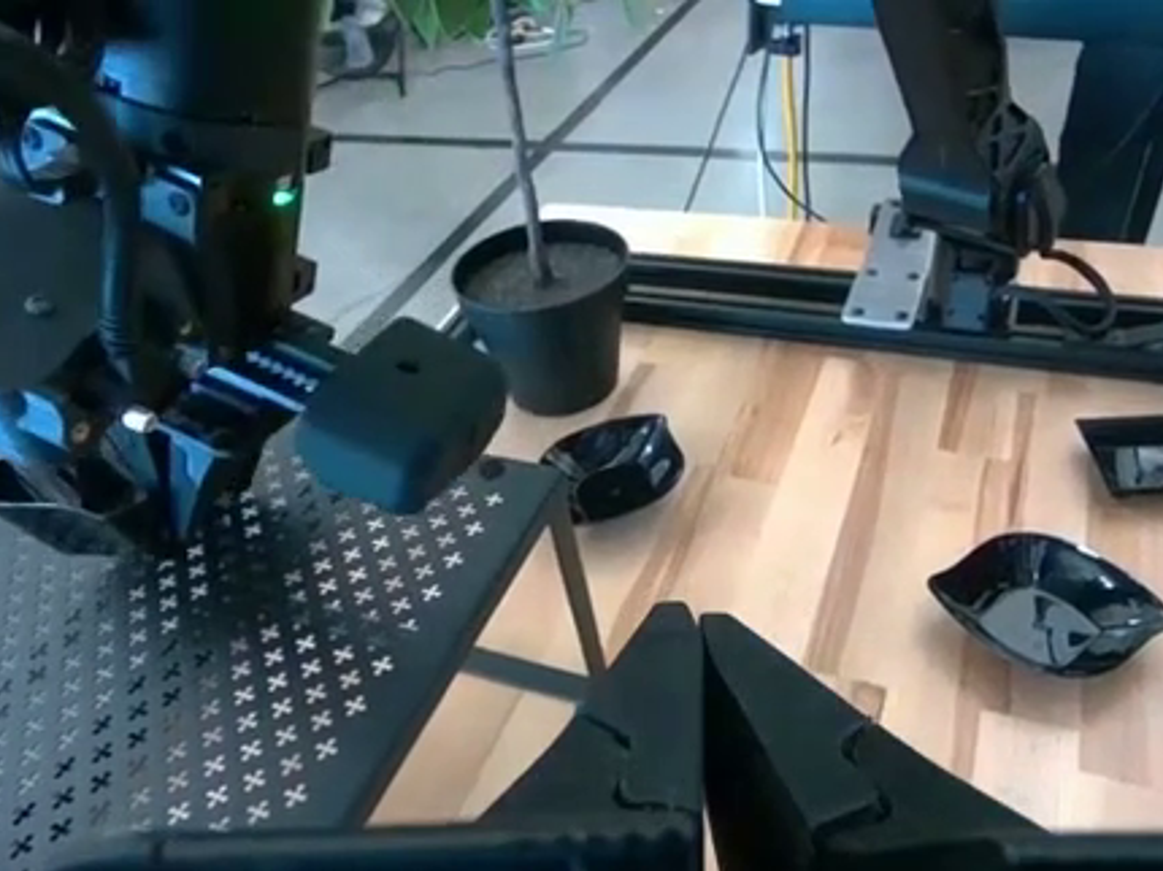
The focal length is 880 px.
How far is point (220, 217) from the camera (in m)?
0.22
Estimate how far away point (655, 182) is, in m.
2.78
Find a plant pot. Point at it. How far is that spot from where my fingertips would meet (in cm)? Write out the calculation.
Where the fingertips would meet: at (708, 648), depth ≈ 11.0 cm
Plant pot: at (544, 328), depth ≈ 56.0 cm
Forward = object depth − fingertip depth = 56.0 − 11.0 = 45.0 cm
Right of the fingertips ≈ -6.2 cm
Down from the fingertips ≈ -12.5 cm
Straight-line distance = √(forward² + right² + down²) = √(45.0² + (-6.2)² + (-12.5)²) = 47.1 cm
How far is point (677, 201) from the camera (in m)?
2.67
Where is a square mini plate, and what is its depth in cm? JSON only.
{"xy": [1145, 447], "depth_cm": 51.1}
